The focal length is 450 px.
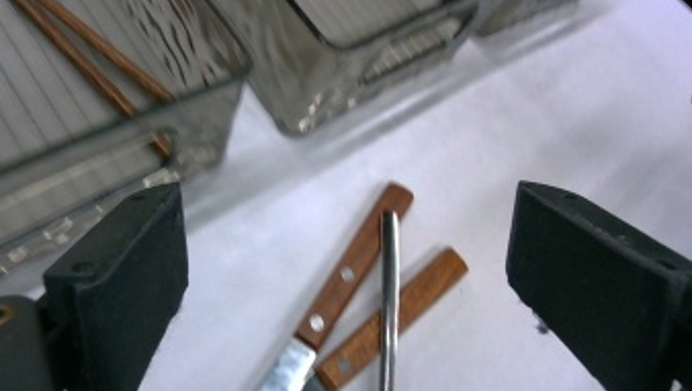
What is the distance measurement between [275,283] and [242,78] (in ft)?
0.323

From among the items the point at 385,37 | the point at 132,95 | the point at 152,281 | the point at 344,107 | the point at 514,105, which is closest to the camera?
the point at 152,281

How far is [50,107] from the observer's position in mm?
199

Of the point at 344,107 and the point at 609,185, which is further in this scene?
the point at 609,185

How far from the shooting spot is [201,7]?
0.544 feet

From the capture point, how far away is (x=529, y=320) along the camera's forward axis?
0.822 feet

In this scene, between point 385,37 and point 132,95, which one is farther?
point 132,95

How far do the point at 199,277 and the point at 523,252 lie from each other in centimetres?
14.9

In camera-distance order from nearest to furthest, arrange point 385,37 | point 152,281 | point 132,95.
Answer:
point 152,281 → point 385,37 → point 132,95

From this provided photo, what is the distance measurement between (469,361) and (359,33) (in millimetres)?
204

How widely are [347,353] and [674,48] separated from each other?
426 mm

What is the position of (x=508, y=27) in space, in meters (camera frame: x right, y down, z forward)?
(0.122, -0.127, 0.339)

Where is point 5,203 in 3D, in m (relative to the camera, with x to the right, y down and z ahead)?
(-0.103, 0.003, 0.126)

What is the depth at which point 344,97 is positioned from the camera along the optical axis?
23.3 cm

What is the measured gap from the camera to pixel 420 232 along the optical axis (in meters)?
0.248

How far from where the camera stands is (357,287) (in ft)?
0.698

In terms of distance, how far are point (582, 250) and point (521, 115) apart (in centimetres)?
25.6

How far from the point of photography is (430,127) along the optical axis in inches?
11.04

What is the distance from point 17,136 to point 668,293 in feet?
0.766

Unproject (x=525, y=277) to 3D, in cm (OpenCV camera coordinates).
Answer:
(3.6, 1.6, 9.3)

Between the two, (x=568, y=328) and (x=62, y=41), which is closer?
(x=568, y=328)

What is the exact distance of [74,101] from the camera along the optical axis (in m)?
0.204

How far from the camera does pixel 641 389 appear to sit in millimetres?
71
